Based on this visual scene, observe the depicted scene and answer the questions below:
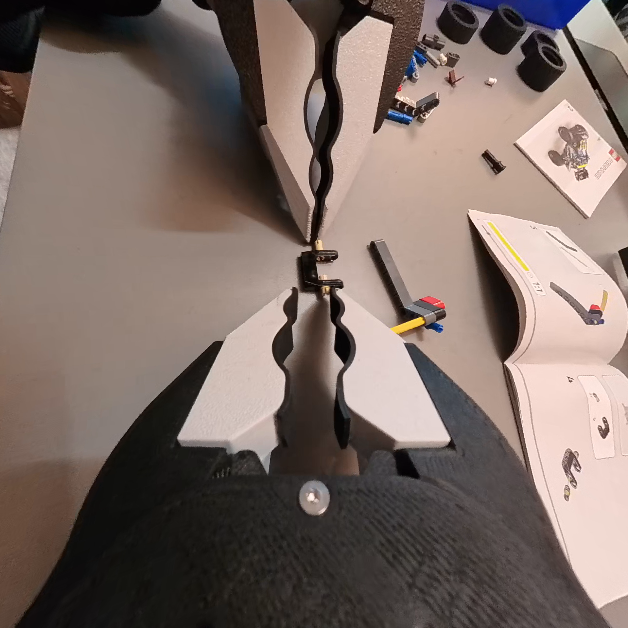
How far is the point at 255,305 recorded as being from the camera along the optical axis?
149mm

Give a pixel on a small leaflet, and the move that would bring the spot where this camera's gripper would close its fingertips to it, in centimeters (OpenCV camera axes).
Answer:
(574, 156), offset (28.2, -15.6, 13.2)

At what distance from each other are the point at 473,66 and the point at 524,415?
0.36m

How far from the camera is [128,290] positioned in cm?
13.4

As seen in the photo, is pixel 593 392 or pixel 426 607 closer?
pixel 426 607

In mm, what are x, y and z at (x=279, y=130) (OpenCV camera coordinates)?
(-17, -88, 127)

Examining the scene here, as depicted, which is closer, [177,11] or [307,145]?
[307,145]

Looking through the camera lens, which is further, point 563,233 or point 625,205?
point 625,205

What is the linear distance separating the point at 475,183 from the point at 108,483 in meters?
0.30

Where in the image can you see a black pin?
(492, 162)

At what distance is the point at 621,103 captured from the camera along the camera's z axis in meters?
0.36

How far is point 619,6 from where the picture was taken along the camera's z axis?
1.42 meters

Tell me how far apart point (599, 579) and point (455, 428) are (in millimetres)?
203

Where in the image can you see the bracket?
[311, 270]

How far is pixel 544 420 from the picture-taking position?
174 millimetres

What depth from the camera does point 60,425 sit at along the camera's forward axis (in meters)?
0.11

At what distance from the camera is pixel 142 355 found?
127mm

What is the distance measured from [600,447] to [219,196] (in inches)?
11.87

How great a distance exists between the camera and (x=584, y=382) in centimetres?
18.7

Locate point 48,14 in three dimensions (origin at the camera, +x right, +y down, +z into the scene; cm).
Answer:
(-16.7, -18.8, 16.6)
